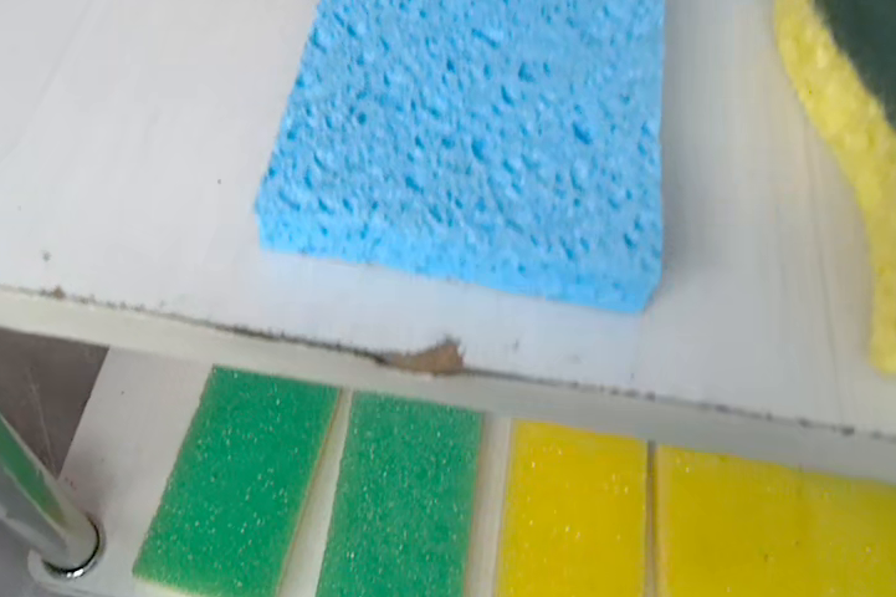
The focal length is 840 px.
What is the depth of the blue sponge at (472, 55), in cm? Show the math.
True span: about 7.2 cm
Endpoints: (314, 28), (660, 89)
Span in the image = sqrt((660 - 314)^2 + (89 - 28)^2) = 351 px
Distance = focal length * true span / span in the image = 840 * 7.2 / 351 = 17.2 cm
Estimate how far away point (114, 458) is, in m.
0.437
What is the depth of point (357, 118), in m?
0.164
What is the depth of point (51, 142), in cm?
17.9
